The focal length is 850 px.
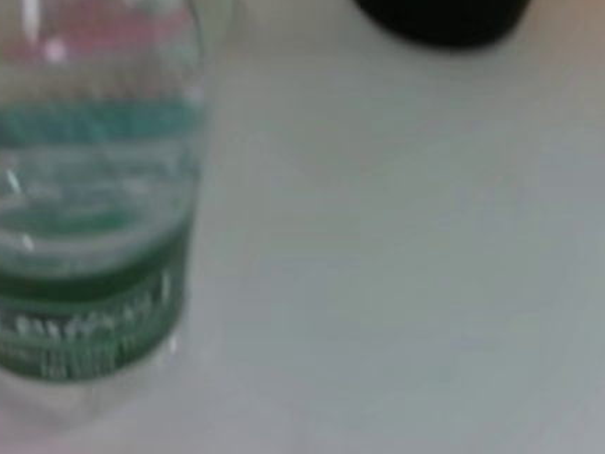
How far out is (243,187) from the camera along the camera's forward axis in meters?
0.296

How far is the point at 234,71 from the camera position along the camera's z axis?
330mm

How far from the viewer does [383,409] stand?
0.253 metres

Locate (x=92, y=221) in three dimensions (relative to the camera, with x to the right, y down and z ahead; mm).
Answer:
(-39, -1, 162)

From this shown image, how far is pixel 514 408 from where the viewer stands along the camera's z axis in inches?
10.26

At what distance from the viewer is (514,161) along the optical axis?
0.327 metres

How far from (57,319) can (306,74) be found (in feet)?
0.582

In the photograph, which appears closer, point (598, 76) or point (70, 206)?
point (70, 206)

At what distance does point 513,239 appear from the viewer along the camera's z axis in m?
0.302

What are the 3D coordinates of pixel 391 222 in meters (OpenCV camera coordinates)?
(0.031, -0.002, 0.297)

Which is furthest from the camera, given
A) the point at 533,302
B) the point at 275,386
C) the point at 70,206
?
the point at 533,302

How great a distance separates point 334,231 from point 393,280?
2.7cm

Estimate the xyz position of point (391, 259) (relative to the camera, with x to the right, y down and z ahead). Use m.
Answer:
(0.030, 0.011, 0.288)

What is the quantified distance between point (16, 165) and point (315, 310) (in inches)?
5.20

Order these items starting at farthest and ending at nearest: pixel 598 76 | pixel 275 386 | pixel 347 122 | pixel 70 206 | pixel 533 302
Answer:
pixel 598 76
pixel 347 122
pixel 533 302
pixel 275 386
pixel 70 206

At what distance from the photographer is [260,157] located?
0.306m

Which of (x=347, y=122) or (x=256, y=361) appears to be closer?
(x=256, y=361)

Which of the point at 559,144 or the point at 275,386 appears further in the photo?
the point at 559,144

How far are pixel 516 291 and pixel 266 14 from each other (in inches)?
6.05

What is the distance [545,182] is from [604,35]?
104 mm

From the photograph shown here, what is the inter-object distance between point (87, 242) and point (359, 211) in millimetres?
146

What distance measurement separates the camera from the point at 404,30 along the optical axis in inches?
13.73

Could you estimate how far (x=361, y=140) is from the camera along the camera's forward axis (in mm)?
319
